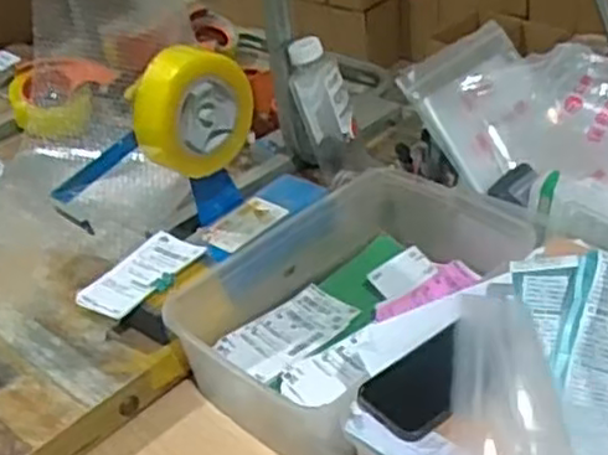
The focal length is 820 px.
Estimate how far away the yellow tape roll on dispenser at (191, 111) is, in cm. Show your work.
Edge pixels: (191, 45), (191, 178)
Physical size ~ 13.9 cm
Size in the image = 178 - 45 = 133 px
Depth = focal length * physical size / size in the image = 820 * 13.9 / 133 = 85.7 cm
